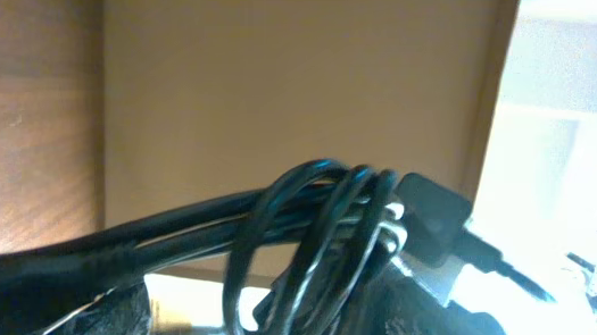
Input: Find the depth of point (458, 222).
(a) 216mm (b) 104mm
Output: a
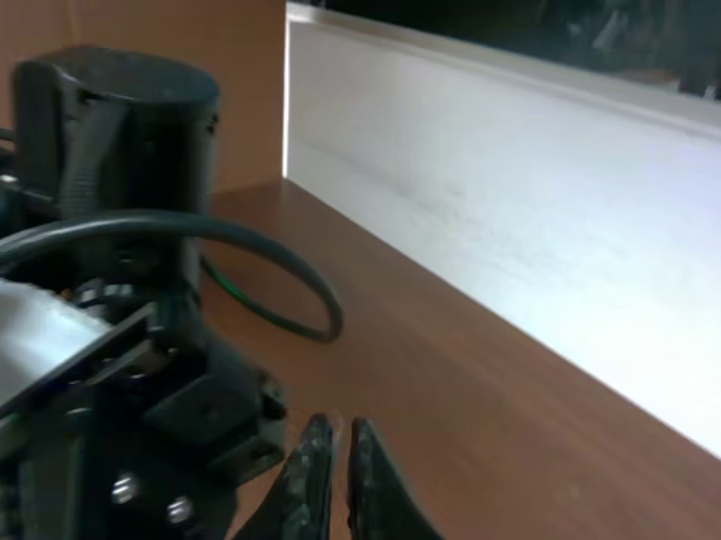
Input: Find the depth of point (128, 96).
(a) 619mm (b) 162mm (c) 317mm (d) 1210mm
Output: b
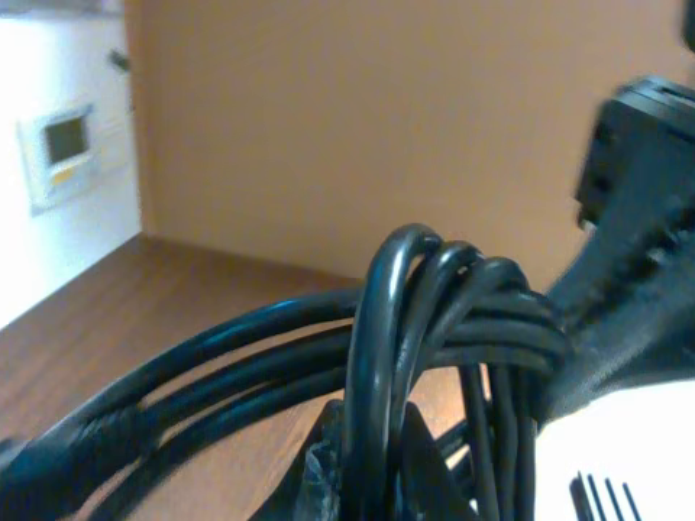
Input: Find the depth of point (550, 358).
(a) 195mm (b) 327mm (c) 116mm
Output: c
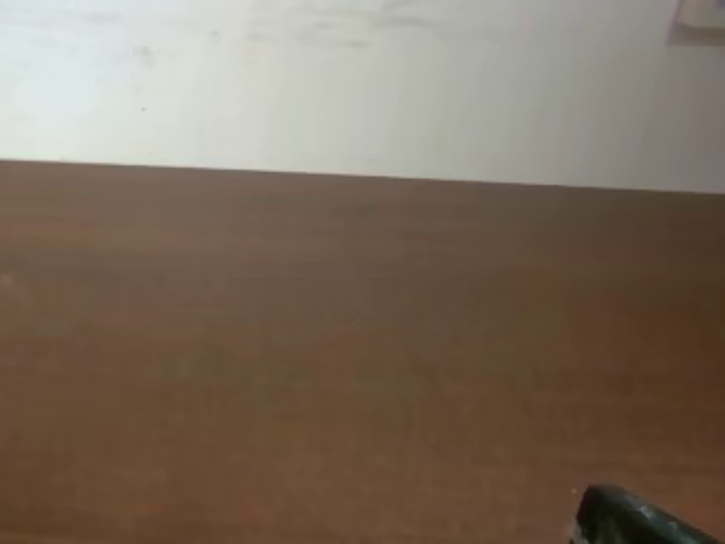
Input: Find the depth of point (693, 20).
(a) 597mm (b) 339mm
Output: a
